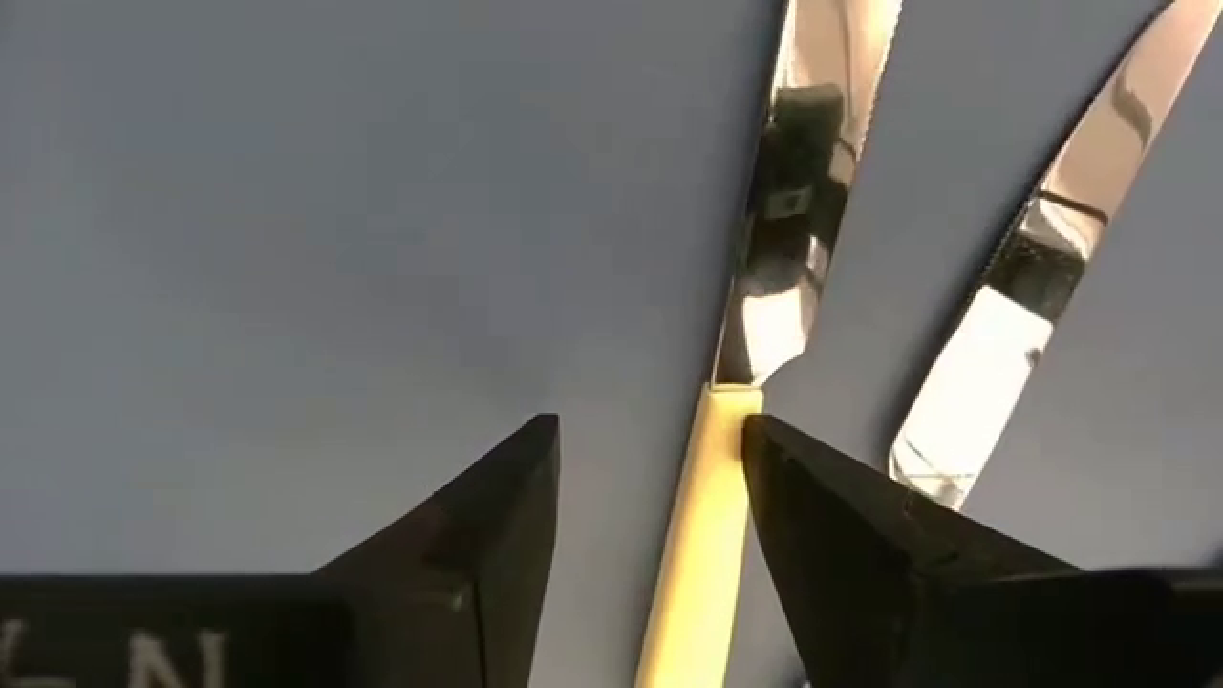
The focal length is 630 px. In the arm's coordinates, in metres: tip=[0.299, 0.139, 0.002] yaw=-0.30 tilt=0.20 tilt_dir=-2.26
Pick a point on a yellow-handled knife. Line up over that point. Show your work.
Yellow-handled knife: at (698, 516)
Where the gripper would land: (666, 445)
Offset right in the picture ≈ 0.006 m
Offset up in the picture ≈ -0.013 m
Picture right, in the arm's axes = (cos(yaw), sin(yaw)) = (cos(-0.30), sin(-0.30)) = (0.955, -0.296)
Picture up, in the arm's axes = (-sin(yaw), cos(yaw)) = (0.296, 0.955)
Move = offset right × picture right + offset up × picture up = 0.006 × (0.955, -0.296) + (-0.013) × (0.296, 0.955) = (0.002, -0.014) m
Target = tip + move = (0.299, 0.139) + (0.002, -0.014) = (0.301, 0.125) m
Length of the move = √(0.002² + (-0.014)²) = 0.014 m
Already lined up (within 0.02 m)? 0.014 < 0.02, so yes
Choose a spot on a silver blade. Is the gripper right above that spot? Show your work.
Silver blade: at (803, 174)
Where the gripper would land: (666, 445)
Offset right in the picture ≈ 0.016 m
Offset up in the picture ≈ 0.048 m
Picture right, in the arm's axes = (cos(yaw), sin(yaw)) = (cos(-0.30), sin(-0.30)) = (0.955, -0.296)
Picture up, in the arm's axes = (-sin(yaw), cos(yaw)) = (0.296, 0.955)
Move = offset right × picture right + offset up × picture up = 0.016 × (0.955, -0.296) + 0.048 × (0.296, 0.955) = (0.029, 0.041) m
Target = tip + move = (0.299, 0.139) + (0.029, 0.041) = (0.328, 0.180) m
Length of the move = √(0.029² + 0.041²) = 0.050 m
Lined up (within 0.02 m)? 0.050 ≥ 0.02, so no
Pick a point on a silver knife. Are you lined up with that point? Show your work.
Silver knife: at (1013, 308)
Where the gripper would land: (666, 445)
Offset right in the picture ≈ 0.050 m
Offset up in the picture ≈ 0.029 m
Picture right, in the arm's axes = (cos(yaw), sin(yaw)) = (cos(-0.30), sin(-0.30)) = (0.955, -0.296)
Picture up, in the arm's axes = (-sin(yaw), cos(yaw)) = (0.296, 0.955)
Move = offset right × picture right + offset up × picture up = 0.050 × (0.955, -0.296) + 0.029 × (0.296, 0.955) = (0.056, 0.013) m
Target = tip + move = (0.299, 0.139) + (0.056, 0.013) = (0.355, 0.152) m
Length of the move = √(0.056² + 0.013²) = 0.057 m
Lined up (within 0.02 m)? 0.057 ≥ 0.02, so no
